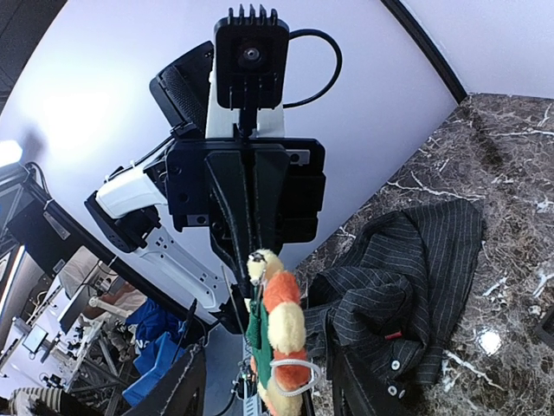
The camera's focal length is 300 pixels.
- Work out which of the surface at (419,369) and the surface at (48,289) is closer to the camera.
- The surface at (419,369)
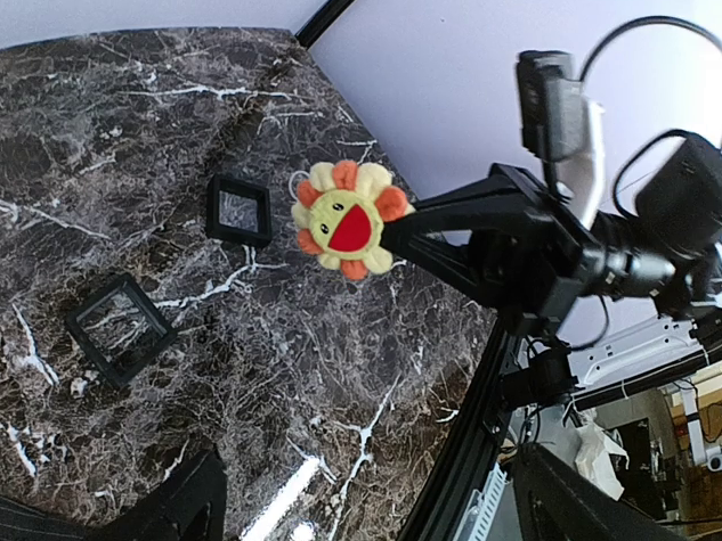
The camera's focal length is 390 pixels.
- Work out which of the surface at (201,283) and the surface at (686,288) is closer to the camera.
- The surface at (686,288)
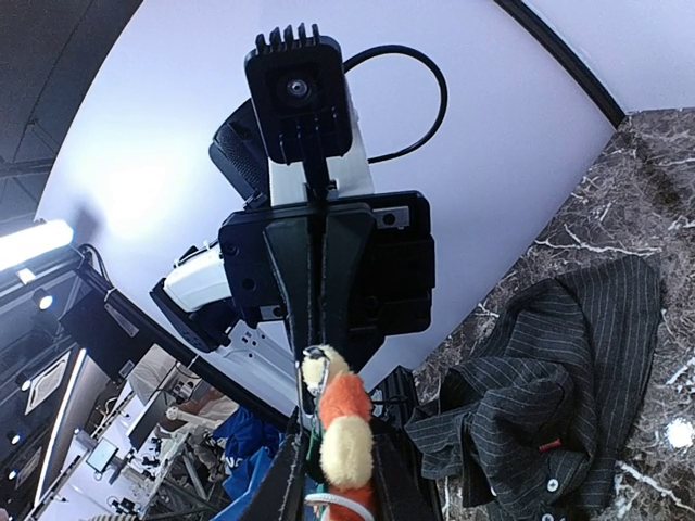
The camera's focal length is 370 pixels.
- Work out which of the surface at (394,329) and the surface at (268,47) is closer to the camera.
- The surface at (268,47)
